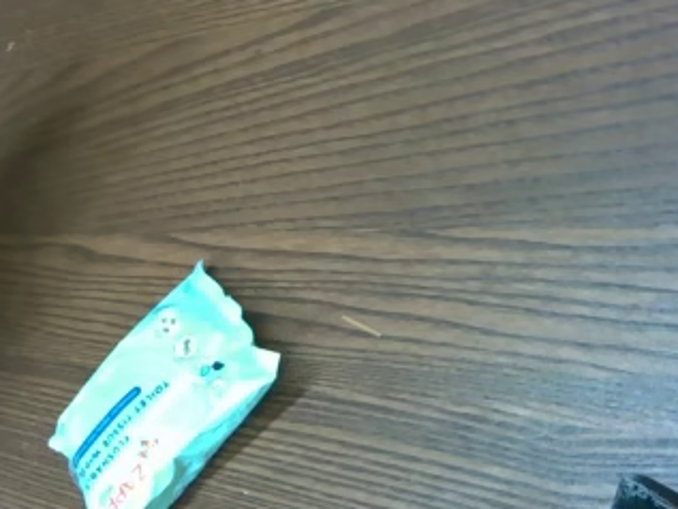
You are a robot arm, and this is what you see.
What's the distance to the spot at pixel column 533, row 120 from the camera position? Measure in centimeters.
about 29.3 centimeters
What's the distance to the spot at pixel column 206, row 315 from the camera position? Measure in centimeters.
about 30.3 centimeters
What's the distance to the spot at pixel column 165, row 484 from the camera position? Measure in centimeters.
about 28.3 centimeters
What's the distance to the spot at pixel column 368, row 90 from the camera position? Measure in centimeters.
about 33.3 centimeters
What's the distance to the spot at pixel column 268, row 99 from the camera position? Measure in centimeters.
about 35.7 centimeters
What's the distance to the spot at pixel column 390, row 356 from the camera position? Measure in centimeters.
about 28.8 centimeters
